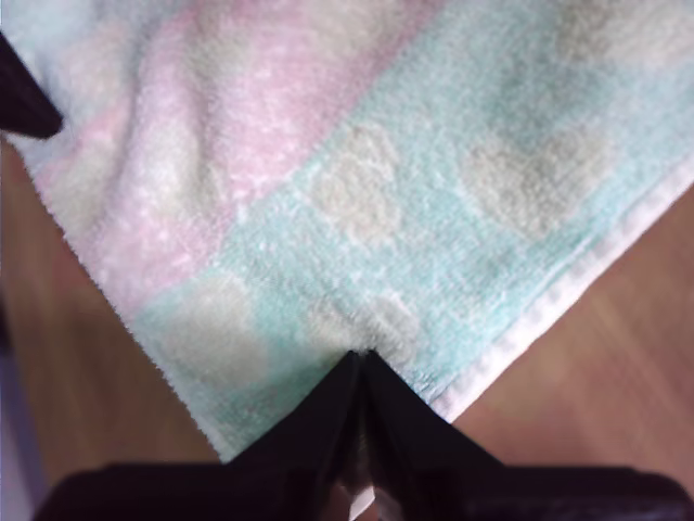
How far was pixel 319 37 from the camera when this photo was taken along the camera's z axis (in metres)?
0.155

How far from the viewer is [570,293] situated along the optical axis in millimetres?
120

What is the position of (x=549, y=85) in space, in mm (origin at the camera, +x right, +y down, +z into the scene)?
(51, -46, 129)

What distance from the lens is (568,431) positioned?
116 millimetres

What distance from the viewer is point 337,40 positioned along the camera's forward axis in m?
0.153

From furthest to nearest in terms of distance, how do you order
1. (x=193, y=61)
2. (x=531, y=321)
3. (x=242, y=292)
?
(x=193, y=61), (x=242, y=292), (x=531, y=321)

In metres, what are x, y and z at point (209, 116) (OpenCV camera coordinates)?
(-0.047, -0.048, 0.160)

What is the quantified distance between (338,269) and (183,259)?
0.052m

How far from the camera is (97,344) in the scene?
165 millimetres

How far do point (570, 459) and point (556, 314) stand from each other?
34 millimetres

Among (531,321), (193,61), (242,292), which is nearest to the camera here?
(531,321)

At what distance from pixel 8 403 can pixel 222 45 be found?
14.5 centimetres

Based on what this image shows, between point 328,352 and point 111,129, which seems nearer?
point 328,352

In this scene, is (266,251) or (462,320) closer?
(462,320)

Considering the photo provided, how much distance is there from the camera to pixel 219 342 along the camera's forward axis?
14.4 centimetres

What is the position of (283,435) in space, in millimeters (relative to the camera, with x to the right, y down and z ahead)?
(-12, 30, 86)

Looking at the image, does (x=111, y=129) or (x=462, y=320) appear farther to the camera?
(x=111, y=129)

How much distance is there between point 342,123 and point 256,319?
0.208ft

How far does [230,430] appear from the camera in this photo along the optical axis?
13.9cm

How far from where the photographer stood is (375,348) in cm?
12.9

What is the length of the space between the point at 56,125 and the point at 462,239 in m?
0.160

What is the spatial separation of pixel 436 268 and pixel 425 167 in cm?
2.9

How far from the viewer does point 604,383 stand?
0.379 feet
